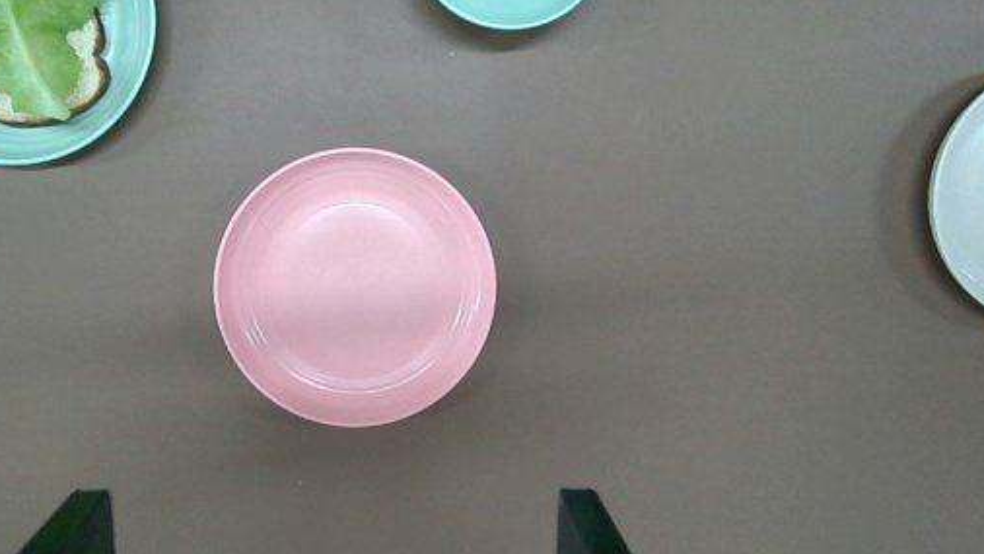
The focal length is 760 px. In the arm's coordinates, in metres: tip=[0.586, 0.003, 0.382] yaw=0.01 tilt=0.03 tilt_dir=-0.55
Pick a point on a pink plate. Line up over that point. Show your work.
Pink plate: at (354, 284)
Spot straight below the gripper: (358, 253)
Offset right in the image ≈ -0.003 m
Offset up in the image ≈ -0.023 m
Image right, in the arm's axes = (cos(yaw), sin(yaw)) = (cos(0.01), sin(0.01)) = (1.000, 0.010)
Image up, in the arm's axes = (-sin(yaw), cos(yaw)) = (-0.010, 1.000)
Move = offset right × image right + offset up × image up = -0.003 × (1.000, 0.010) + (-0.023) × (-0.010, 1.000) = (-0.003, -0.023) m
New position = tip + move = (0.586, 0.003) + (-0.003, -0.023) = (0.583, -0.020) m
Length of the move = √((-0.003)² + (-0.023)²) = 0.023 m
Lined up before moving (within 0.02 m)? 0.023 ≥ 0.02, so no
